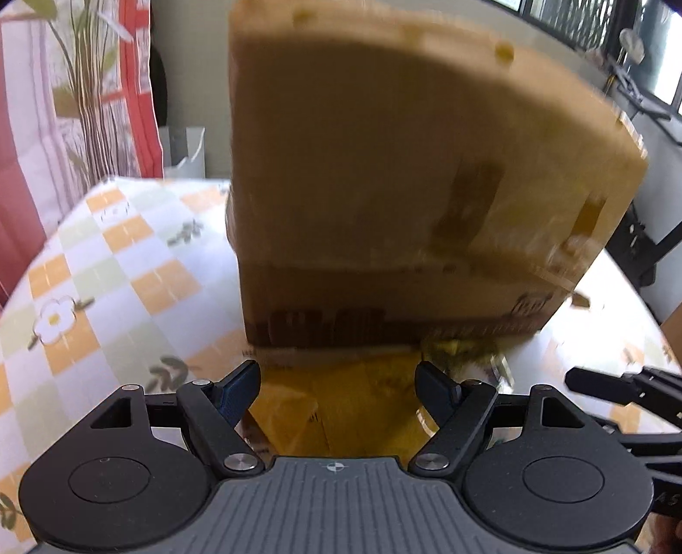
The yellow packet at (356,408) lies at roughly 217mm from the camera.
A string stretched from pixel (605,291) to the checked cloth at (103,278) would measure 667mm.
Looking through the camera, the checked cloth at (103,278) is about 262mm away.
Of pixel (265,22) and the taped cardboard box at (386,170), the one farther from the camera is the taped cardboard box at (386,170).
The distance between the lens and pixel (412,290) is 211mm.
